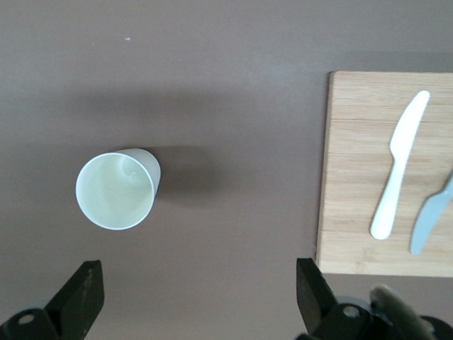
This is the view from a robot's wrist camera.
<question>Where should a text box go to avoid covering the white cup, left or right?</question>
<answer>right</answer>
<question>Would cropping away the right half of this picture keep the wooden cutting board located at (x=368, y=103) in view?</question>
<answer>no</answer>
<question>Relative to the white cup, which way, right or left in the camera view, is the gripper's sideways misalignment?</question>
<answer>right</answer>
